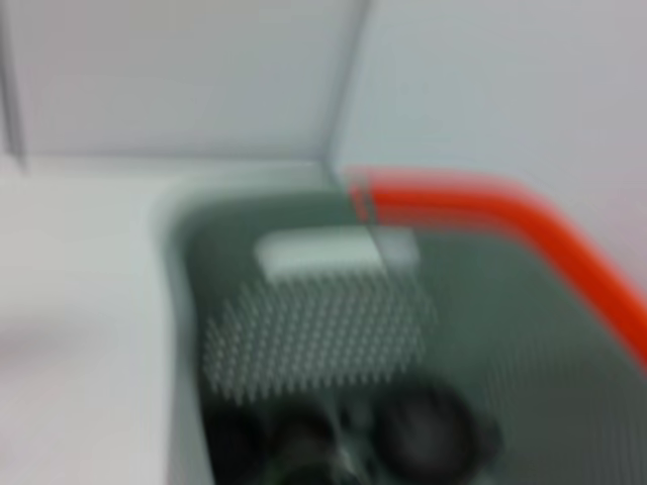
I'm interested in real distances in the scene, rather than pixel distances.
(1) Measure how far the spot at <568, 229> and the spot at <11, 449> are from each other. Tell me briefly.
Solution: About 36.8 cm apart.
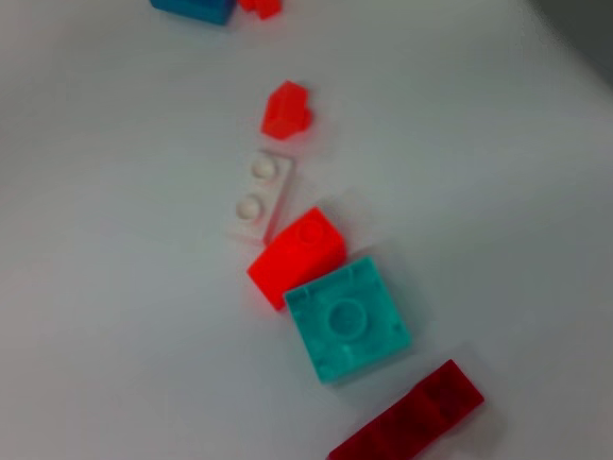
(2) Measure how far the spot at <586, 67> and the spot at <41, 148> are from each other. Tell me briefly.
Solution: About 20.6 cm apart.
